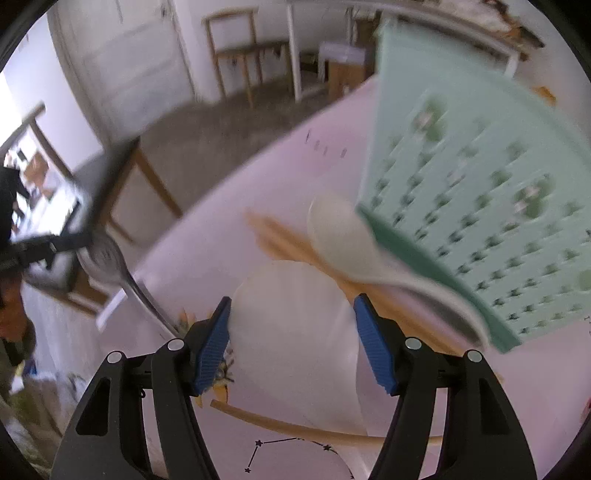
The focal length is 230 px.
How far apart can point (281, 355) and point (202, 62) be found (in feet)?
5.787

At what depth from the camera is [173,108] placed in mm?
1396

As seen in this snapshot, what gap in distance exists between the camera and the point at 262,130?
1.073m

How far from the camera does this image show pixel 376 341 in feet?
0.271

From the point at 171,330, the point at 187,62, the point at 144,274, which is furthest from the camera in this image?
the point at 187,62

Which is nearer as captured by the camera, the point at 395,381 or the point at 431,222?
the point at 395,381

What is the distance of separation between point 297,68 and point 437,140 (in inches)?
54.36

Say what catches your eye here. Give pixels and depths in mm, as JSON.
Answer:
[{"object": "basket", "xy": [480, 184], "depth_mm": 78}, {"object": "beige curved stick", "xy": [295, 428], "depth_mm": 108}, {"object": "white spoon", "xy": [343, 236], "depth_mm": 176}, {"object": "wide white scoop", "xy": [295, 332], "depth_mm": 105}]

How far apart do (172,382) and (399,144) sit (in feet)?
0.471

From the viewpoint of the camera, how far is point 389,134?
4.11 inches

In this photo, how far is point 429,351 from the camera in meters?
0.066

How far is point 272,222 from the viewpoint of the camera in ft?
0.625

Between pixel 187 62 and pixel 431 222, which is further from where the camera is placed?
pixel 187 62

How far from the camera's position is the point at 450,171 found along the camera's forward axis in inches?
3.51

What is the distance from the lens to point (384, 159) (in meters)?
0.120

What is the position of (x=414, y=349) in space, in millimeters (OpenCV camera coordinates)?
(45, 39, 69)

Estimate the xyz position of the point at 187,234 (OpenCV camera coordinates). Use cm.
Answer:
(-9.6, -0.9, 19.3)

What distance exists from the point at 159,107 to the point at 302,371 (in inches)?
77.05
